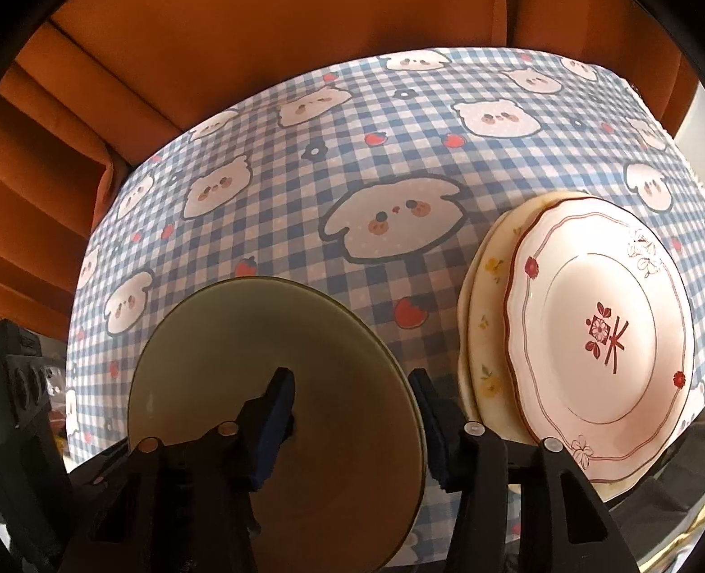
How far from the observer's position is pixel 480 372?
121 mm

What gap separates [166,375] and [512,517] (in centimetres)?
22.4

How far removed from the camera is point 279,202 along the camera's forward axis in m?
0.24

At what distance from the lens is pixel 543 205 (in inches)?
5.61

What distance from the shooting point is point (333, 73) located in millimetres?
328

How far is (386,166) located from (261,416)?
0.23m

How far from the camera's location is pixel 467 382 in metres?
0.12

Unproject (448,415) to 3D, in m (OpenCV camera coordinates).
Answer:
(0.031, 0.041, 0.077)

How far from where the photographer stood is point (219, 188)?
27.9 centimetres

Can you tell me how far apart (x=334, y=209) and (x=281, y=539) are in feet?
0.76

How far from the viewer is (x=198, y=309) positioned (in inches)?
4.07

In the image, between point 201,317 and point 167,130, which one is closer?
point 201,317

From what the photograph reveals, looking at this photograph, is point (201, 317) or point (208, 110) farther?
point (208, 110)

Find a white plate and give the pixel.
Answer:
(600, 320)

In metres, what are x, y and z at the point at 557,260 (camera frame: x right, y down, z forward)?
(0.123, -0.018, 0.133)

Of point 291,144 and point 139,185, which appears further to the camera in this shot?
point 139,185

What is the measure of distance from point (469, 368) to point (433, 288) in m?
0.07

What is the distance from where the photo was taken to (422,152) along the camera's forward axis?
0.23m
